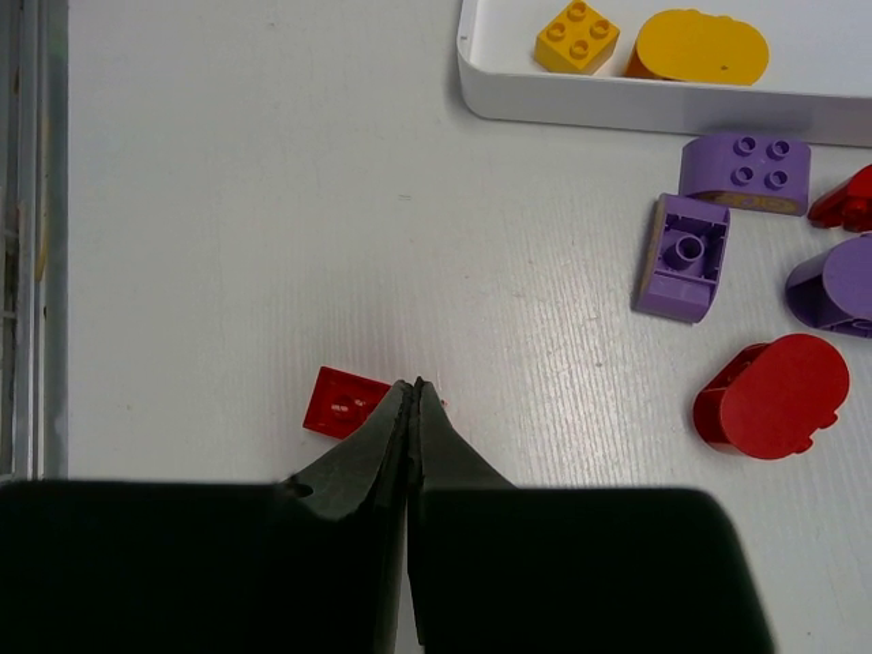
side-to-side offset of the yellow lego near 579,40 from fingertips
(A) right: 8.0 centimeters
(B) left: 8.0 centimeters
(A)
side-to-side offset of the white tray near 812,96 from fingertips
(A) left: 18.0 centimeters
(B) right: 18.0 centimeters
(B)
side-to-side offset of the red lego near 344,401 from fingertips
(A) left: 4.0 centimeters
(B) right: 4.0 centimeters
(A)
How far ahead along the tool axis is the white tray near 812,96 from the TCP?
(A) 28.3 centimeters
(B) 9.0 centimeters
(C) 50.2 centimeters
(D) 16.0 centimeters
(D)
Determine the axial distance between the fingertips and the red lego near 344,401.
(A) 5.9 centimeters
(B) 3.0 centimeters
(A)
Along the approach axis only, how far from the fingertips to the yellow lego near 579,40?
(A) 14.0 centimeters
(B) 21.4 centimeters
(B)
